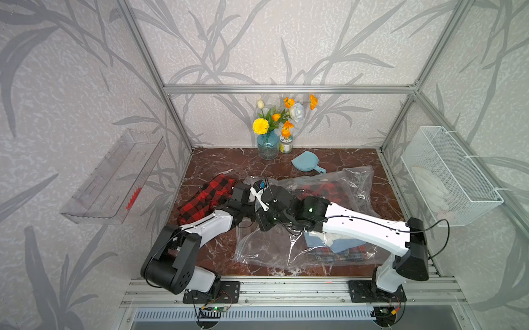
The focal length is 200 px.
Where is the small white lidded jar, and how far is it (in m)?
(286, 147), 1.177 m
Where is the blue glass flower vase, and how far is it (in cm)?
(268, 149), 111.4 cm
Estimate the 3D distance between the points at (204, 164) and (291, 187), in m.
0.527
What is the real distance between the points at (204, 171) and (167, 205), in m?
0.251
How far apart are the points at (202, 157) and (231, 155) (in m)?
0.168
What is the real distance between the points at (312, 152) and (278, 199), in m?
0.741
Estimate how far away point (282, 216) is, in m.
0.559
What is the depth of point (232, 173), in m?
1.113
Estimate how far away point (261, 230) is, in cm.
60.7
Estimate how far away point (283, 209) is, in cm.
52.7
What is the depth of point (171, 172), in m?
1.082
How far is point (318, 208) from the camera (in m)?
0.509
